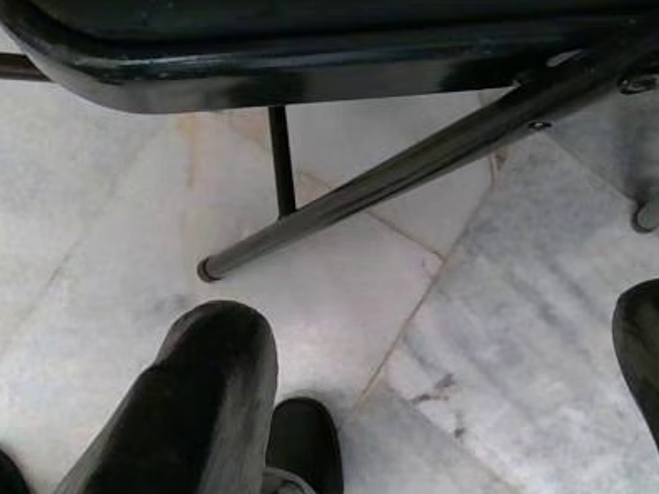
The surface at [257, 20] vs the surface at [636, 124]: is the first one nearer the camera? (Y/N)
Y
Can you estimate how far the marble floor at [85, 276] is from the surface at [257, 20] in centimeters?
approximately 46.6 centimeters
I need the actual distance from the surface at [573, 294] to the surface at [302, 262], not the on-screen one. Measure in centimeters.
approximately 25.6 centimeters
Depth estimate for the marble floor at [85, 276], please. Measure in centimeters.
approximately 64.6 centimeters
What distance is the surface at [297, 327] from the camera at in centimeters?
approximately 63.2 centimeters
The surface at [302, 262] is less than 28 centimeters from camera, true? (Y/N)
N
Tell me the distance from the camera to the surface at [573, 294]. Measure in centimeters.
approximately 62.2 centimeters
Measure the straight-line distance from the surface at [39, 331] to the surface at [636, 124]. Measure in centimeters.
approximately 59.8 centimeters
